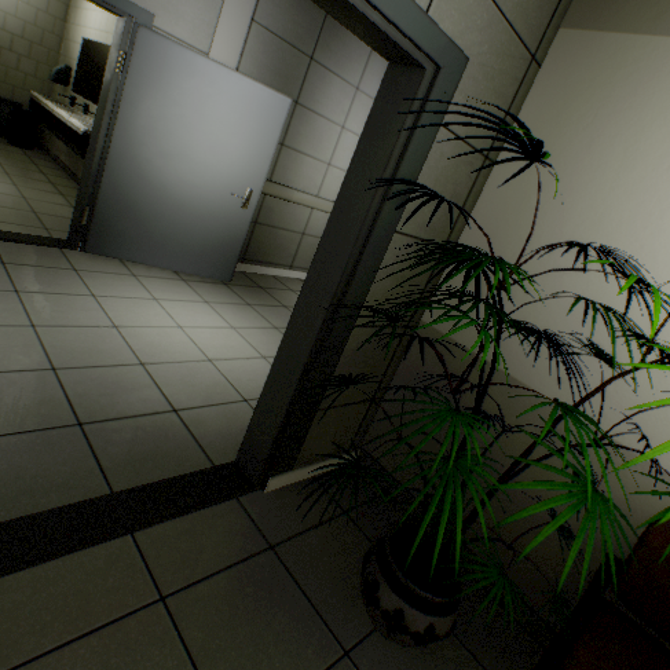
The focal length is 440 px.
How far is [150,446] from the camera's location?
2.29m

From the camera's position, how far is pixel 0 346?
2.53 metres

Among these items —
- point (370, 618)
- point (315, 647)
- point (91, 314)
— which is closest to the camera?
point (315, 647)

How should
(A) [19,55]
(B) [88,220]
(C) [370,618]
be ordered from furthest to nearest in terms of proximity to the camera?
(A) [19,55] > (B) [88,220] > (C) [370,618]

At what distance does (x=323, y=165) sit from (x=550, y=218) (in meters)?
4.04

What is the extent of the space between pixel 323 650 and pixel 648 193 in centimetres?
222

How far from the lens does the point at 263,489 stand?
231 centimetres

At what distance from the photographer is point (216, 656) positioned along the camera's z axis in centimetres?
157

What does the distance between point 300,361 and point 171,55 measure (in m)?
3.22

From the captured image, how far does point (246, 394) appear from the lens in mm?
3060

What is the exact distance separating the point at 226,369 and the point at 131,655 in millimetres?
1931

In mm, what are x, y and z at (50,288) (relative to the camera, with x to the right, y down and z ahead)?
(-2145, -369, 3321)

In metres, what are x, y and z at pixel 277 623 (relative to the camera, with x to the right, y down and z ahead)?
(-0.22, 1.07, 1.75)

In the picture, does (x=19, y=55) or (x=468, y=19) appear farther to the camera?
(x=19, y=55)

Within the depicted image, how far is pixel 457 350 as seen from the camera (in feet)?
7.84

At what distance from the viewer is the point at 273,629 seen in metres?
1.72

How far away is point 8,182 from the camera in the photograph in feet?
17.1

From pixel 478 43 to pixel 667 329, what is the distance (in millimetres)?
1395

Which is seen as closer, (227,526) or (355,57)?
(227,526)

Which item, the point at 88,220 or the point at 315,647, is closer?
the point at 315,647

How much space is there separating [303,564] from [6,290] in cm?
271

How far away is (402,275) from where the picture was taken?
7.16ft

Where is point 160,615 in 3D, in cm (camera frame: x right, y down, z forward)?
(-60, 96, 161)
